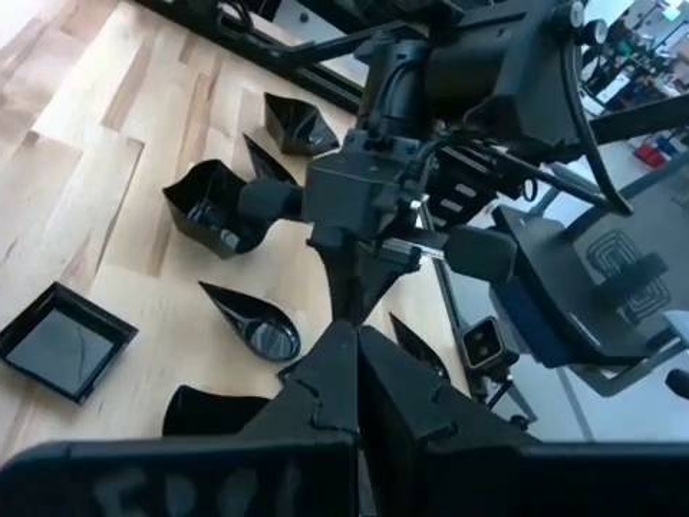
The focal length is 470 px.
Looking at the surface at 50,269 and the surface at 109,150, what sits nearer the lens is the surface at 50,269.
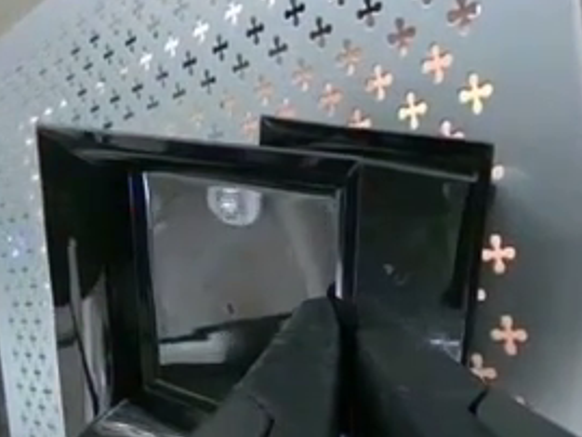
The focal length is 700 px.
Looking at the surface at 498,120 and the surface at 412,396, what sits nearer the lens is the surface at 412,396.
